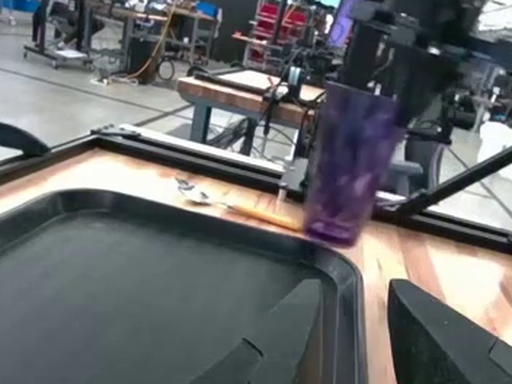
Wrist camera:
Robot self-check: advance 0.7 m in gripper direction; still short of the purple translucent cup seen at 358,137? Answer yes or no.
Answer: No
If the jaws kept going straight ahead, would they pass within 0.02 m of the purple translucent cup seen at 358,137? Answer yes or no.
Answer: No
